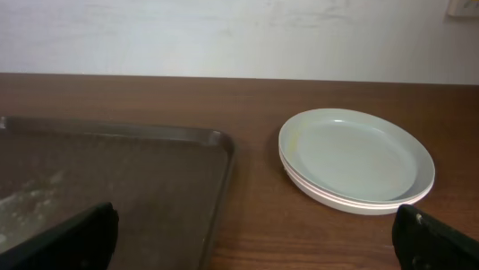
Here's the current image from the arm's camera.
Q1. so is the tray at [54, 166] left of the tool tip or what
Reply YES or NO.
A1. YES.

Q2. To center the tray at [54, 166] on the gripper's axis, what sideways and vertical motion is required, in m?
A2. The alignment correction needed for the tray at [54, 166] in the gripper's own frame is 0.257 meters to the left and 0.146 meters down.

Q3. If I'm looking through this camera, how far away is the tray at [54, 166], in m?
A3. I'd say 0.369 meters.

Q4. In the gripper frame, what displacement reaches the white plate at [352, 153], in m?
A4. Go 0.131 meters to the right, 0.143 meters down and 0.260 meters forward.

